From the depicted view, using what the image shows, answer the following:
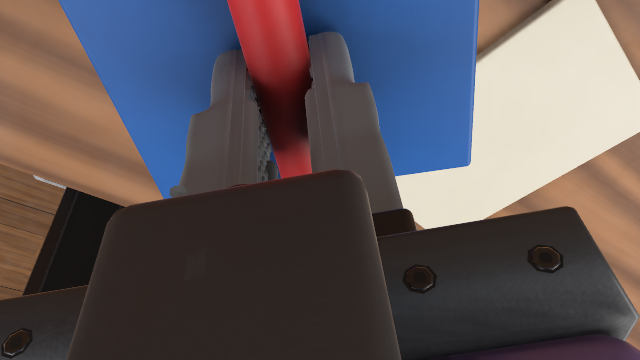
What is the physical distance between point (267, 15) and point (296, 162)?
48 mm

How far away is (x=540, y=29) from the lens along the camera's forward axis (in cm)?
30.7

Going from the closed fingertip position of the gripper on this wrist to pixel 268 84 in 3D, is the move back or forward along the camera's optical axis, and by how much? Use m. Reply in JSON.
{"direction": "back", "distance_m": 0.022}

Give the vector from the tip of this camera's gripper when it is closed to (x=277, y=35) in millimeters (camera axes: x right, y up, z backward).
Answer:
(0, 5, 32)

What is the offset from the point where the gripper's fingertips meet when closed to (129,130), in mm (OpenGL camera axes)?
(-56, -15, -14)

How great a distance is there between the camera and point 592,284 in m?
0.065

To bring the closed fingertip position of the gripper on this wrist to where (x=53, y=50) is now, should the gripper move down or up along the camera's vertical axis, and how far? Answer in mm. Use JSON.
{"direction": "up", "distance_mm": 48}

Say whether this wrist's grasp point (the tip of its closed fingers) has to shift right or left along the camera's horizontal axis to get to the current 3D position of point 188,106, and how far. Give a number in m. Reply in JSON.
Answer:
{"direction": "left", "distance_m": 0.034}

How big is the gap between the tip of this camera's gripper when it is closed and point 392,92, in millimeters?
35

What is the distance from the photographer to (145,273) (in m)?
0.050

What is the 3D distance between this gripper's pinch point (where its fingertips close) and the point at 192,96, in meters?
0.032

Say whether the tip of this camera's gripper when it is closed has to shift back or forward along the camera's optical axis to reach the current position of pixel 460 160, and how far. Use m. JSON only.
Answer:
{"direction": "forward", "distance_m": 0.026}

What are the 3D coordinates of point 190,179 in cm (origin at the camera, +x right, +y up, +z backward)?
(-2.9, 0.0, -10.7)

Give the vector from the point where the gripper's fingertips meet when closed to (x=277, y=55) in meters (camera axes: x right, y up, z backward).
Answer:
(-0.001, 0.000, 0.029)

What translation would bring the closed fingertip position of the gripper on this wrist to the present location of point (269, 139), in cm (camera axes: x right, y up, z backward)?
(-0.6, -1.9, -0.1)

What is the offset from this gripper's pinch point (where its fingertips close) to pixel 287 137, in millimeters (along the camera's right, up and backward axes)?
(1, -19, 10)

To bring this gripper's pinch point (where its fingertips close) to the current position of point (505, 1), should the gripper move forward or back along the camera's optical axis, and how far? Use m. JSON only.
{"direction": "forward", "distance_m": 0.146}

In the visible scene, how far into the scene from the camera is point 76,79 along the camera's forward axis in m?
0.317
